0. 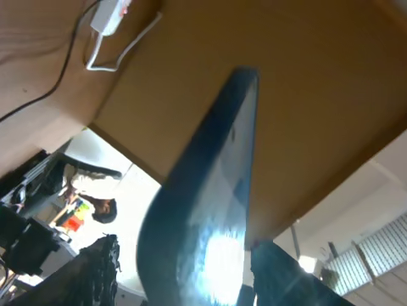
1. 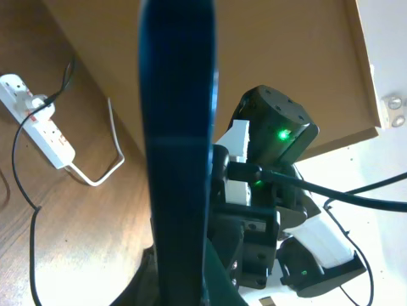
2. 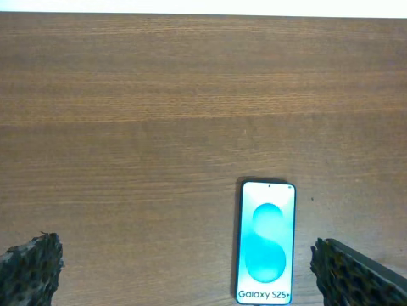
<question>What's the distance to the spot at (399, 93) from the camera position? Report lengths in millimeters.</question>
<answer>438 millimeters.</answer>
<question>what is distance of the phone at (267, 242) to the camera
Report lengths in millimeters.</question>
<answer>368 millimeters.</answer>
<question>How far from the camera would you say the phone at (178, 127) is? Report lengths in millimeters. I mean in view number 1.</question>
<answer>46 millimeters.</answer>
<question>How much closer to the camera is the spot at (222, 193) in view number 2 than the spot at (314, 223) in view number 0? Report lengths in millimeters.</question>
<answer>2385 millimeters.</answer>
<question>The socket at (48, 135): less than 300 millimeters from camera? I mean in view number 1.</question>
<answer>No.</answer>
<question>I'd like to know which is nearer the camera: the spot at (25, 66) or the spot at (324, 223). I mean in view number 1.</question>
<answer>The spot at (324, 223).</answer>
